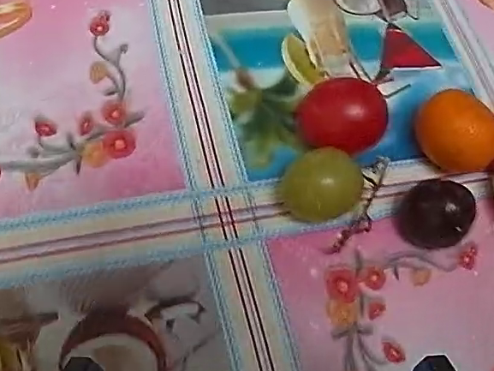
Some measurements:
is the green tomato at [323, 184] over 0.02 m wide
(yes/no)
yes
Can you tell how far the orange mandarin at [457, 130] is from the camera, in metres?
Looks like 0.188 m.
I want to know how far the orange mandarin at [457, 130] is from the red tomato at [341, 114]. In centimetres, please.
About 4.8 cm apart.
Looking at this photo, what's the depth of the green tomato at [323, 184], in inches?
The green tomato at [323, 184] sits about 6.8 in away.
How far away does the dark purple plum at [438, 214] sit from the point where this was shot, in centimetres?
Depth: 17.8 cm.
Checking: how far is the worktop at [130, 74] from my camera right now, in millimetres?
Roughly 197 mm.
